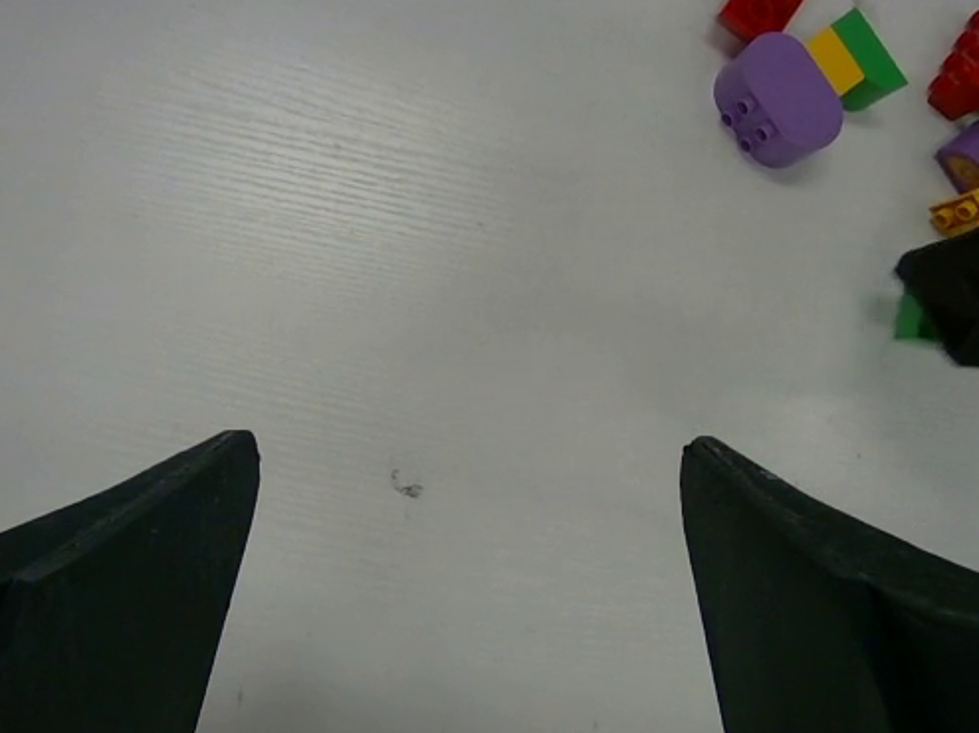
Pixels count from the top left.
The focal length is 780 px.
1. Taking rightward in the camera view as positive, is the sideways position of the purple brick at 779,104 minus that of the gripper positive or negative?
positive
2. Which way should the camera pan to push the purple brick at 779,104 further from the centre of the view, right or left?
left
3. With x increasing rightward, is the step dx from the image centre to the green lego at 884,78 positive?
yes
